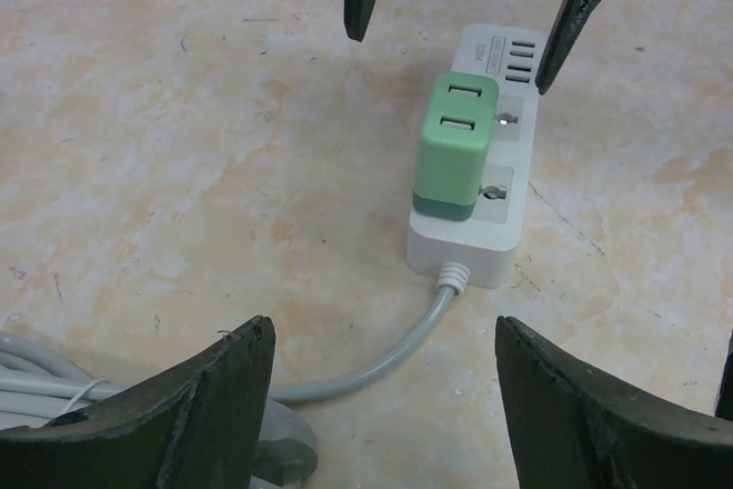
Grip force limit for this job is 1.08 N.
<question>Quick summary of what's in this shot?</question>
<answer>A white power strip with a green USB charger on it lies on a beige marbled surface, with a bundled grey cable at lower left and black gripper parts at the edges.</answer>
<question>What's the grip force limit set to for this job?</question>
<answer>The grip force limit is 1.08 N.</answer>
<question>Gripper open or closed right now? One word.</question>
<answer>Open</answer>
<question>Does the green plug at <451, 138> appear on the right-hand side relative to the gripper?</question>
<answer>yes</answer>
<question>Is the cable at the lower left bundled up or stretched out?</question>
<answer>Bundled up</answer>
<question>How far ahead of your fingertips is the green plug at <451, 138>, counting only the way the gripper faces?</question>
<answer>6.4 centimeters</answer>
